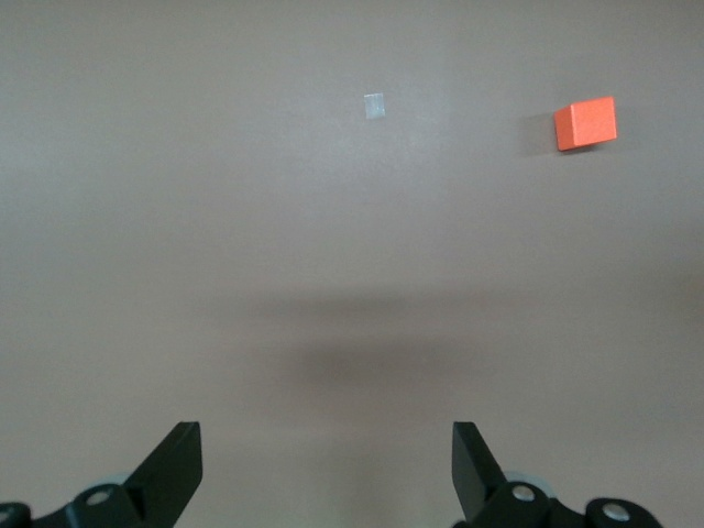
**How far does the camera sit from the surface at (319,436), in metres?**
Looks like 0.620 m.

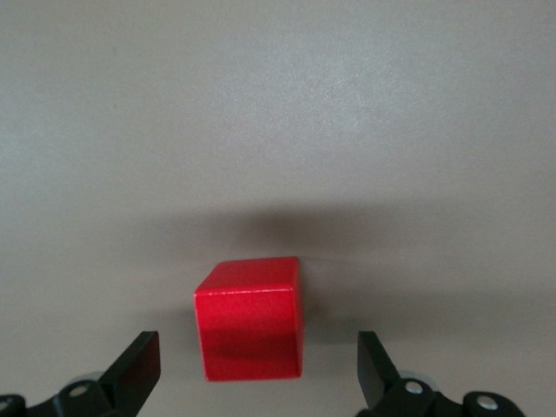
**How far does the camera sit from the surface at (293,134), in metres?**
Looks like 0.192 m.

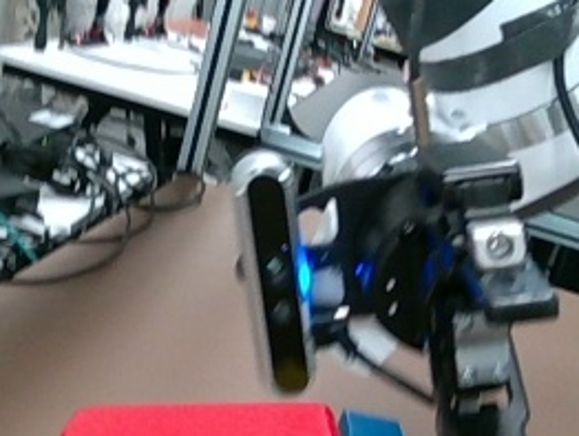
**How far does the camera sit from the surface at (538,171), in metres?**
Looks like 0.482 m.

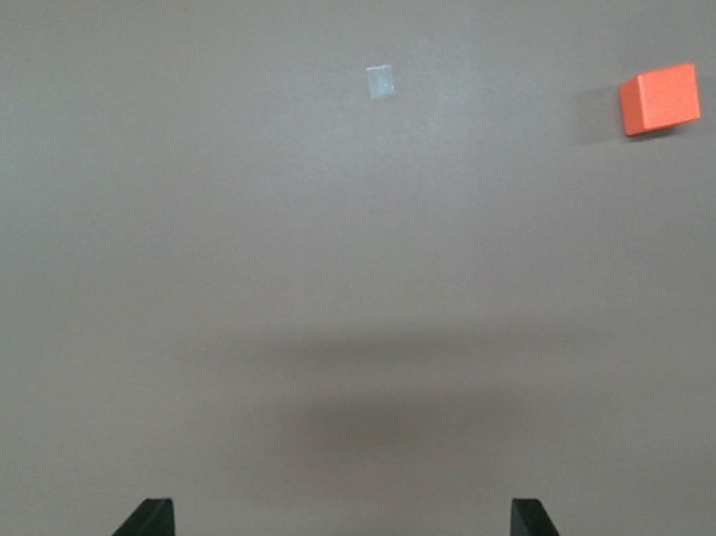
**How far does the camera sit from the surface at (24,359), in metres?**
Looks like 0.625 m.

